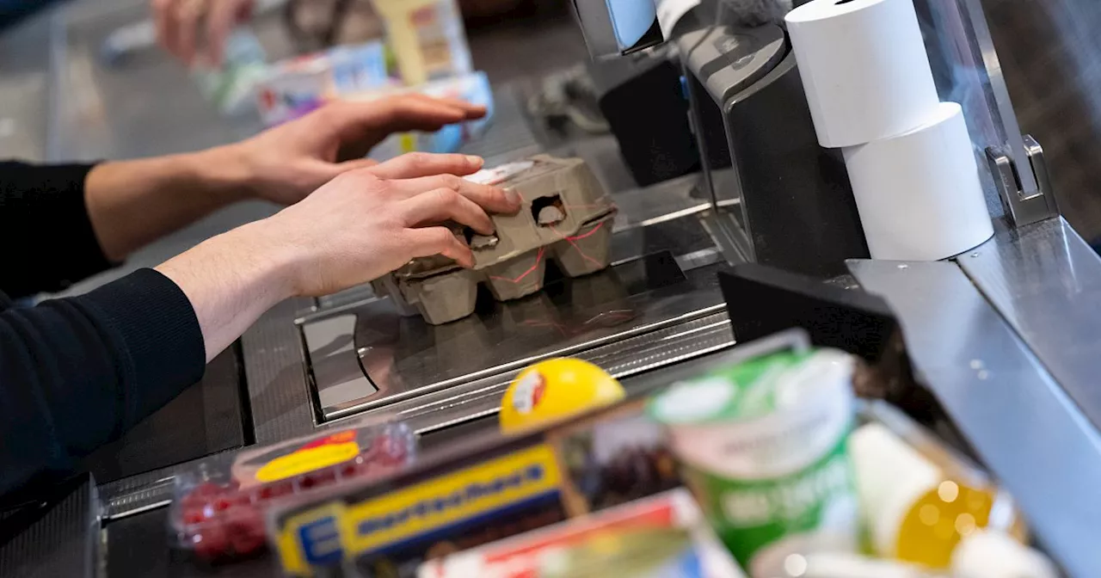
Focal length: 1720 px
the white paper roll at pixel column 920, row 191_width - 9 cm
max dimension of the cardboard egg carton at pixel column 515, row 243 - 14 cm
line length the cardboard egg carton at pixel column 515, row 243 to the white paper roll at pixel column 920, row 191 - 24 cm
